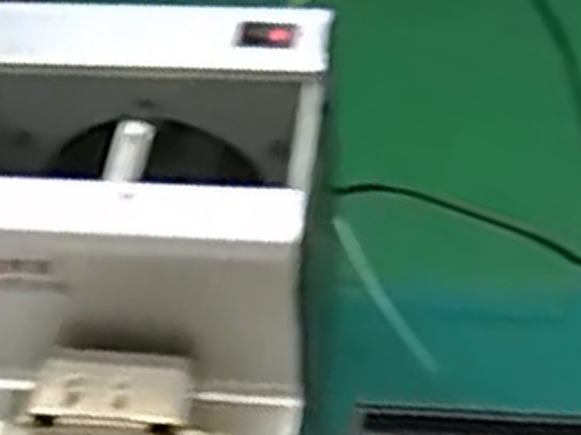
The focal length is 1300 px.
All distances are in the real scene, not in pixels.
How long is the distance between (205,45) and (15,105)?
2.82 inches

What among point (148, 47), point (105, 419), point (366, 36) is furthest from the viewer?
point (366, 36)

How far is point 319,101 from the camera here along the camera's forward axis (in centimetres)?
41.9

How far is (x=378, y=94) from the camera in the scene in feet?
2.99

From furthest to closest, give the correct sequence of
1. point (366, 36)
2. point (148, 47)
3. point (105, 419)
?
point (366, 36) > point (148, 47) > point (105, 419)

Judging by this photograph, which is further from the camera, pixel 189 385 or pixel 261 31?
pixel 261 31

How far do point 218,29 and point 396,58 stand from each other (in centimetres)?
47.5

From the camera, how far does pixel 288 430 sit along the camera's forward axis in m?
0.40

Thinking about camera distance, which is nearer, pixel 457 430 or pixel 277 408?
pixel 277 408

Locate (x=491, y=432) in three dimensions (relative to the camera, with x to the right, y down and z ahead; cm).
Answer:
(7.5, 8.0, 48.4)

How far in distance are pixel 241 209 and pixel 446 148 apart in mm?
553

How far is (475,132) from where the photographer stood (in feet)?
2.98

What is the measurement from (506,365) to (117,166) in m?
0.19

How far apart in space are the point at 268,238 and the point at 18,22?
14.2cm

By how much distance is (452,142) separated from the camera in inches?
35.93

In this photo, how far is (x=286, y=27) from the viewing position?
44.8cm

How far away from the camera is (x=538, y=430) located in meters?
0.48

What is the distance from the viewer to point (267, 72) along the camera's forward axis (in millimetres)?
434

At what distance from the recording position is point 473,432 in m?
0.48

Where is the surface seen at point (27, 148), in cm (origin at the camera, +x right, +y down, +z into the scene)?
(-9.4, -2.5, 46.6)

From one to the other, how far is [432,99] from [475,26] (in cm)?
5.7

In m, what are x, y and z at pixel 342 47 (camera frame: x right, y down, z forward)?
(0.035, -0.116, 0.905)
